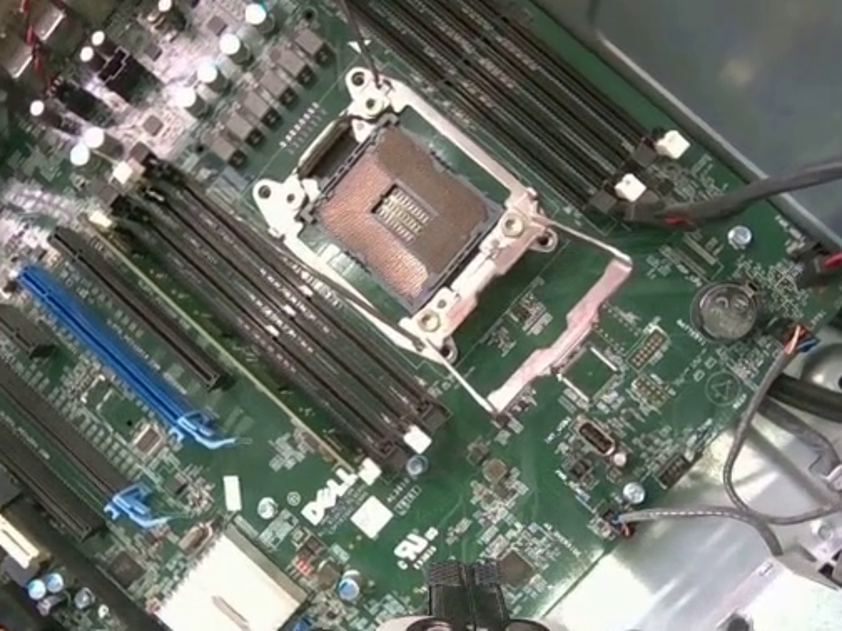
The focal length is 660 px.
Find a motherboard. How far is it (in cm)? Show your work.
Location: (293, 319)
Opposite edges: (39, 610), (566, 32)
Apparent size = √((566 - 39)² + (610 - 32)²) = 782 px
Actual size ≈ 30.5 cm
Depth = focal length × actual size / apparent size = 660 × 30.5 / 782 = 25.7 cm
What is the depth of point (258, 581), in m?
0.253
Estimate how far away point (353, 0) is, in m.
0.251
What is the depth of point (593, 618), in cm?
26.0
